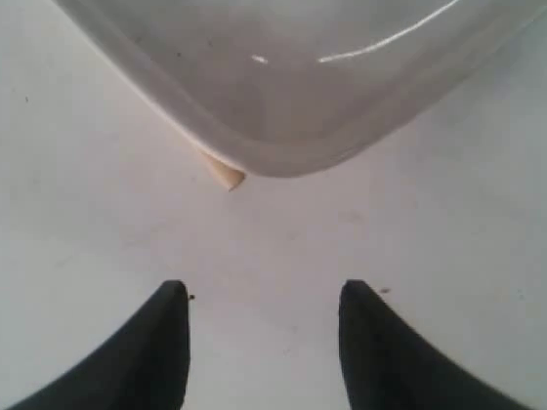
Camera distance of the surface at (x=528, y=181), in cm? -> 16.4 centimeters
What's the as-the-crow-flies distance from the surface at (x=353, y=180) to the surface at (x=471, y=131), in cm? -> 4.3 centimeters
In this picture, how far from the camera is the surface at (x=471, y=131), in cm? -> 16.3 centimeters
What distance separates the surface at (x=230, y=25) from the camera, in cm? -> 15.4 centimeters
